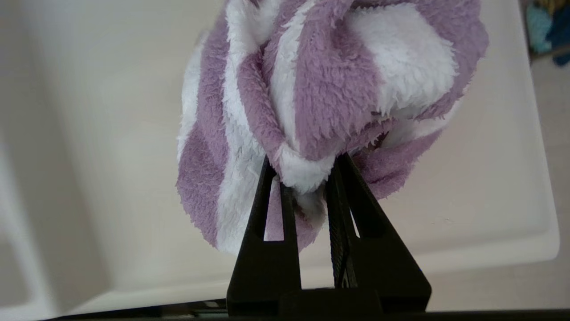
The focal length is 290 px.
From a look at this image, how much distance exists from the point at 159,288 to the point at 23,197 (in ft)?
0.45

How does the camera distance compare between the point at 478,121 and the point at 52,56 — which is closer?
the point at 478,121

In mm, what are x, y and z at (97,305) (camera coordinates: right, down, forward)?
(-185, 140, 276)

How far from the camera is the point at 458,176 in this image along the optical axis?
0.19m

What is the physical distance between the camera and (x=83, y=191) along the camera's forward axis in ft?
0.90

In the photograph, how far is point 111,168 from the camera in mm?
262

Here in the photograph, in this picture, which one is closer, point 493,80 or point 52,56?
point 493,80

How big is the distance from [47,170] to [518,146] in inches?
14.40

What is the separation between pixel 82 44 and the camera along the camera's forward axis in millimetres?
249

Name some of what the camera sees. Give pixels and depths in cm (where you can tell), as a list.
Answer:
- counter (103, 133): 25.8 cm
- towel (320, 88)

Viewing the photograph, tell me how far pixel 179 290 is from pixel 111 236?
86mm

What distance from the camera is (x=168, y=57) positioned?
23.0cm

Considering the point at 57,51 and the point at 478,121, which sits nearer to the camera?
the point at 478,121

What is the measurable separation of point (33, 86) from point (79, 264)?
0.543 ft

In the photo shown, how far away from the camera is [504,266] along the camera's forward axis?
0.624 feet

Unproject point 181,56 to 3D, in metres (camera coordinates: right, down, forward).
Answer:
(-0.084, -0.084, 0.226)

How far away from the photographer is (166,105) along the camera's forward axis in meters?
0.24

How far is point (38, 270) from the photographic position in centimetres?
23.1
